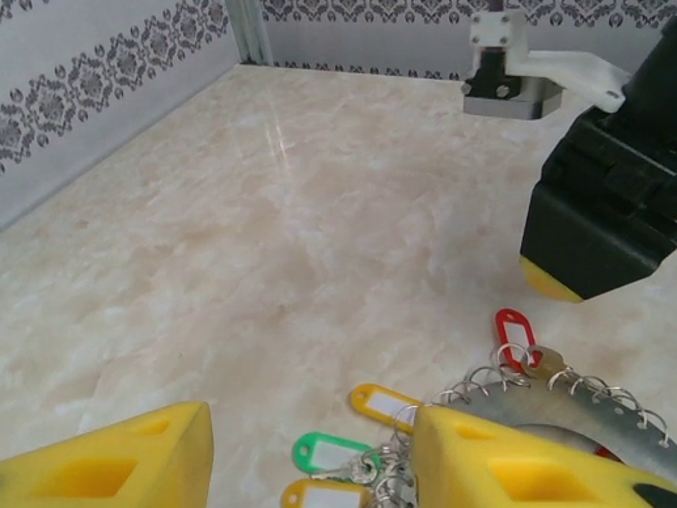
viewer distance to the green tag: 28.8 cm
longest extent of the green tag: 3.8 cm
